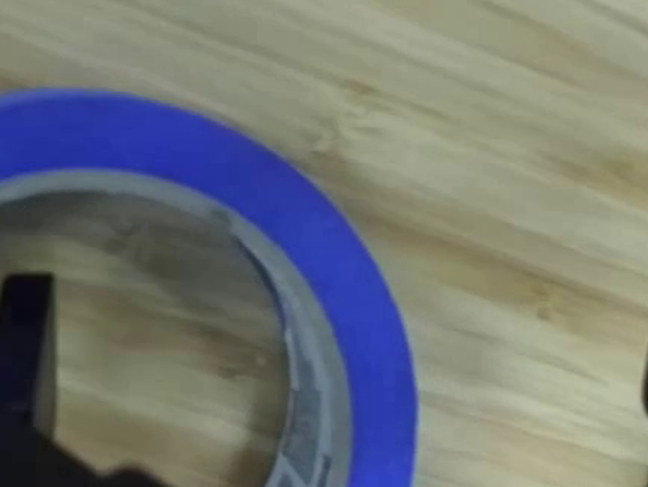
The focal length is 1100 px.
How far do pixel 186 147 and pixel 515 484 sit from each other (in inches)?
3.63

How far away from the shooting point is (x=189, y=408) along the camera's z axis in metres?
0.18

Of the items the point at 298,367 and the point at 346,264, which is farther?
the point at 298,367

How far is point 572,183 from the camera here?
7.68 inches

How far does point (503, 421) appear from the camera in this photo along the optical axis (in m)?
0.20

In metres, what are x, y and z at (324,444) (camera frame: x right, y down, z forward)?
(0.000, 0.030, 0.171)

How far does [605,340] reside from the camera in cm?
20.3

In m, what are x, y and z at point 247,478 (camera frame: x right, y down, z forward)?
(-0.013, 0.039, 0.187)

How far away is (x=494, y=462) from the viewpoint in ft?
0.66

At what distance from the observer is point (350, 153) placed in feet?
0.60

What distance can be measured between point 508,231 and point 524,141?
0.051 ft

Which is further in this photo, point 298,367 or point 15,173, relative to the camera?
point 298,367

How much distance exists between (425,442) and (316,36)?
7.3 centimetres

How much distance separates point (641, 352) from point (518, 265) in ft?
0.10

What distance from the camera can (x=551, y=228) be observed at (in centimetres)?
19.6

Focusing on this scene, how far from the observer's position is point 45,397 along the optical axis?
0.430ft

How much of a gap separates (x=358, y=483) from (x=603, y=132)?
0.07 metres

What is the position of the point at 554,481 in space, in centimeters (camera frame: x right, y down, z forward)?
(4.0, 4.2, 20.5)

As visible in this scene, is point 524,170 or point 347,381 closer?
point 347,381

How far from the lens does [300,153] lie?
0.18 m

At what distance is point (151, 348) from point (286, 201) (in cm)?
3.9
